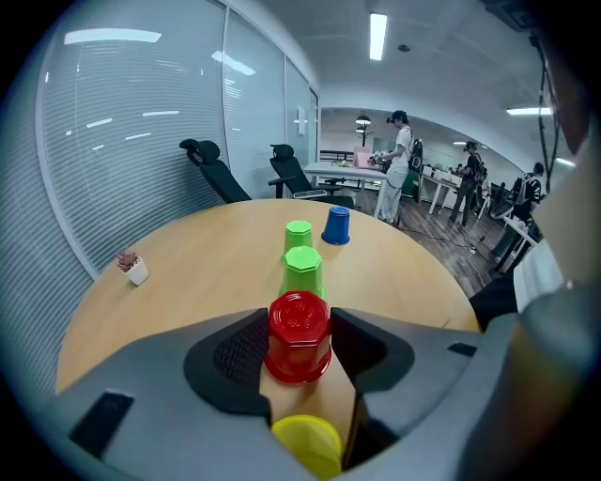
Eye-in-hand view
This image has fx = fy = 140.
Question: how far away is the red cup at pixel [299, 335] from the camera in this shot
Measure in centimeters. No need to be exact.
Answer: 8 centimeters

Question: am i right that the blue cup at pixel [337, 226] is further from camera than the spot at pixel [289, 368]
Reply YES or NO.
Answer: YES

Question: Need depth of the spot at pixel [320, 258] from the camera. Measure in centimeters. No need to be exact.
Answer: 19 centimeters

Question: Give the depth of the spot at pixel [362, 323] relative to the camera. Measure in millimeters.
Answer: 68 millimeters

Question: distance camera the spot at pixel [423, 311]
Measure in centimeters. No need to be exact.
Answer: 18 centimeters

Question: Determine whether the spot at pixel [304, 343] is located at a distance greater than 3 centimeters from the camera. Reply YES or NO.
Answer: YES

